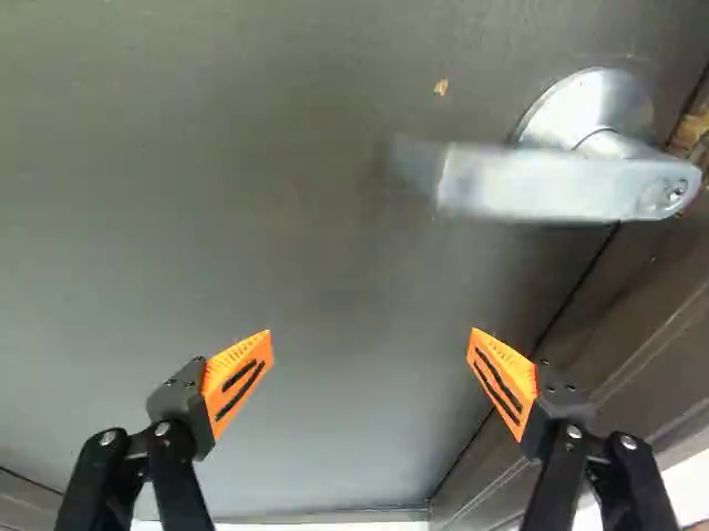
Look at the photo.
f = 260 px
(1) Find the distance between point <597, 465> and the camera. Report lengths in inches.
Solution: Estimated at 4.0 inches.
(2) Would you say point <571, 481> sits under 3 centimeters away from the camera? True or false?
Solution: false
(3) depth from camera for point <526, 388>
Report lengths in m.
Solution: Approximately 0.123 meters.
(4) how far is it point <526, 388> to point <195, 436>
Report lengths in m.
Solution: Roughly 0.149 meters in a straight line.
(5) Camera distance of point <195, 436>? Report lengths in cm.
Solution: Depth: 11.3 centimeters.
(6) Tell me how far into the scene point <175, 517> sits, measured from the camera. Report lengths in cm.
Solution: Approximately 7.7 centimeters.
